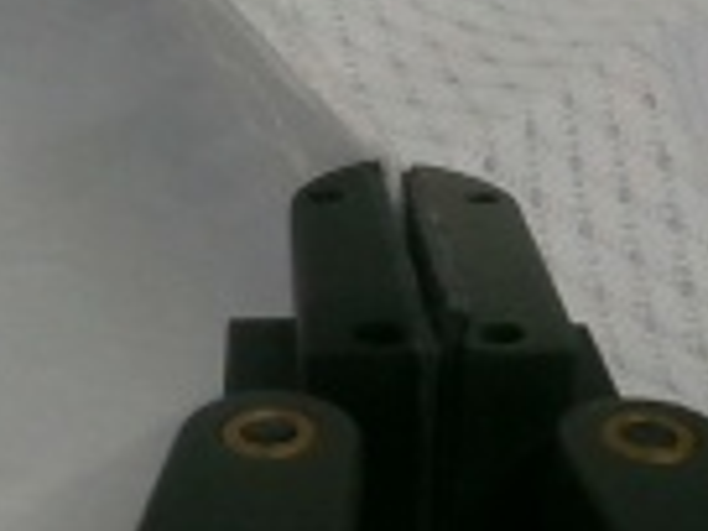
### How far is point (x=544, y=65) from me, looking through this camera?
16.5 cm

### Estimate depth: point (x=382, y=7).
15.8 cm

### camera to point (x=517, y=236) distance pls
10.0 cm

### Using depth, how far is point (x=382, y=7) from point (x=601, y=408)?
9.0 cm

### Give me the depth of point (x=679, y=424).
8.0 cm

